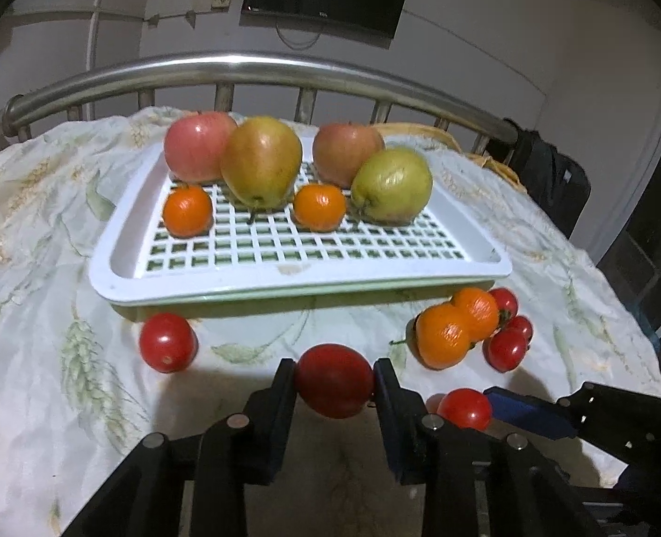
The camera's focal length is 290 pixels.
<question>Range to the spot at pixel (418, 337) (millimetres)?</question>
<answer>160 millimetres</answer>
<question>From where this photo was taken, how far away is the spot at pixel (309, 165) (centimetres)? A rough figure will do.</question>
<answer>33 centimetres</answer>
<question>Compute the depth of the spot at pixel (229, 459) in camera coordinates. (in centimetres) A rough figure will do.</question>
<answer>6 centimetres</answer>
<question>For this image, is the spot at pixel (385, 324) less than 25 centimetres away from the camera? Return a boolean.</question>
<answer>true</answer>
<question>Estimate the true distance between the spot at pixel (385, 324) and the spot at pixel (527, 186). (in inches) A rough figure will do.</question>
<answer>28 inches</answer>
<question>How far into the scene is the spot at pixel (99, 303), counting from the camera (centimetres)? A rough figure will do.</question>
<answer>14 centimetres</answer>
